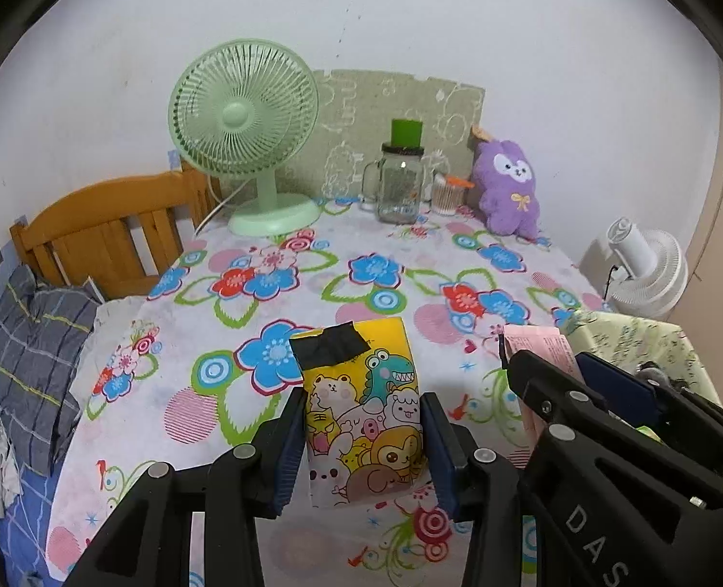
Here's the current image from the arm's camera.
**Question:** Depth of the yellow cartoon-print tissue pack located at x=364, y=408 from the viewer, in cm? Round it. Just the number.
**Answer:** 10

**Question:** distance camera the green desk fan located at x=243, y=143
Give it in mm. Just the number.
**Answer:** 341

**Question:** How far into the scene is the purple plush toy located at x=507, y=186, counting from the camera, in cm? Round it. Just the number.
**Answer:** 49

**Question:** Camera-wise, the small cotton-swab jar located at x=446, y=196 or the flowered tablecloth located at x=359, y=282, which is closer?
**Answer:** flowered tablecloth

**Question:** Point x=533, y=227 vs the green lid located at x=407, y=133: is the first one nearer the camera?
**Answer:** No

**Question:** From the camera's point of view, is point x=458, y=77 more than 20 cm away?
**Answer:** Yes

